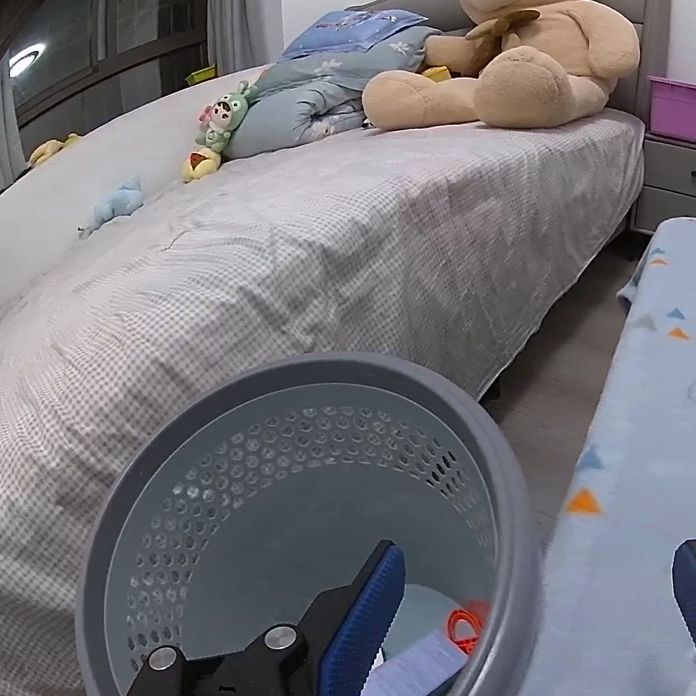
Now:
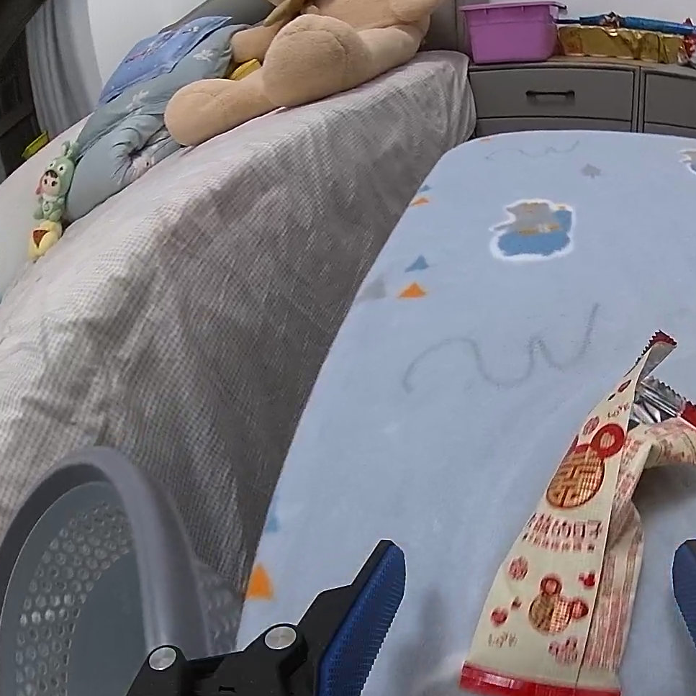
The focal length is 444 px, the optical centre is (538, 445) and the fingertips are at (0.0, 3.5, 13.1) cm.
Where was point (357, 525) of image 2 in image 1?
[670, 478]
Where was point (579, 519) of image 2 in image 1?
out of view
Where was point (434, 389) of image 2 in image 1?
out of view
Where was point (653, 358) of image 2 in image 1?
out of view
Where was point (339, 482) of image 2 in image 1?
[652, 448]
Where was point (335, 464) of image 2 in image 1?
[647, 436]
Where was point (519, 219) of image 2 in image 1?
out of view
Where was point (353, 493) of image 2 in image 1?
[665, 457]
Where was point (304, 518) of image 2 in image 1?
[623, 465]
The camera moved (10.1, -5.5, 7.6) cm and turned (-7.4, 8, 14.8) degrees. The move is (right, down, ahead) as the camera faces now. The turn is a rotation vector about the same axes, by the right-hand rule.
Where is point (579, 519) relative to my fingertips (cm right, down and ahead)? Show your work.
Same point in image 1: out of view, so can't triangulate
Depth ≈ 12.1 cm
Right of the camera = (x − centre x) × depth / focal length = (579 − 538) × 12.1 / 444 = 1.1 cm
Down from the camera = (y − centre y) × depth / focal length = (519 − 445) × 12.1 / 444 = 2.0 cm
Offset = (right, down, depth) − fingertips = (1.1, 2.0, 12.1) − (0.0, 3.5, 13.1) = (1.1, -1.5, -1.0) cm
If I closed now, would that point be between the fingertips? maybe
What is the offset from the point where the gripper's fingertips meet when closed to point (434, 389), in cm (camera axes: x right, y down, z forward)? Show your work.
Same point in image 1: out of view, so can't triangulate
Depth ≈ 18.8 cm
Right of the camera = (x − centre x) × depth / focal length = (434 − 538) × 18.8 / 444 = -4.4 cm
Down from the camera = (y − centre y) × depth / focal length = (389 − 445) × 18.8 / 444 = -2.4 cm
Offset = (right, down, depth) − fingertips = (-4.4, -2.4, 18.8) − (0.0, 3.5, 13.1) = (-4.4, -5.9, 5.7) cm
If I closed now, would that point be between the fingertips? no
